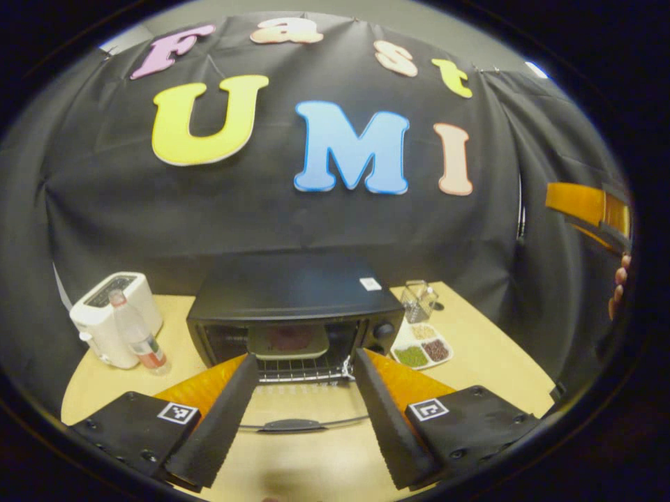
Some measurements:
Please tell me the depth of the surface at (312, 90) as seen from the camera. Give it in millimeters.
About 498 mm.
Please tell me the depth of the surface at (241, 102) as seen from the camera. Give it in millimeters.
Estimated at 455 mm.
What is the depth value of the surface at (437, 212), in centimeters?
Depth: 72.3 cm.
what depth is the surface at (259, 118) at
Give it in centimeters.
I'd say 49.3 cm.
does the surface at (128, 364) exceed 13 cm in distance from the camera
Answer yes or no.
yes
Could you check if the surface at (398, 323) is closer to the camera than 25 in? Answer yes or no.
yes
